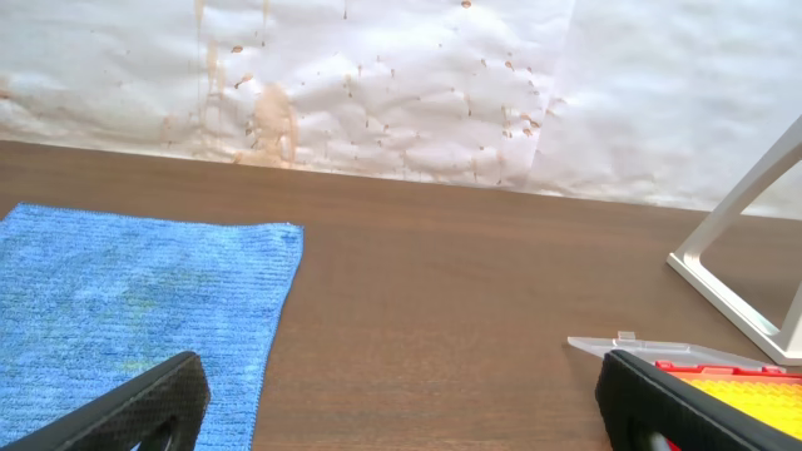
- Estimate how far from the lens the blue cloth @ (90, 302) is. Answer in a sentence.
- The camera's distance to the blue cloth @ (90, 302) comes out to 32.2cm.
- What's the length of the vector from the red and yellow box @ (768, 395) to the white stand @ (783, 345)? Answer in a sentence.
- A straight line from the red and yellow box @ (768, 395) to the white stand @ (783, 345) would be 15.9cm long.
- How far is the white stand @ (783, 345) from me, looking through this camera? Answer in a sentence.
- The distance between the lens and the white stand @ (783, 345) is 36.9cm.
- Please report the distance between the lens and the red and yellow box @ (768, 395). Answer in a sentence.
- The range from the camera to the red and yellow box @ (768, 395) is 26.0cm.
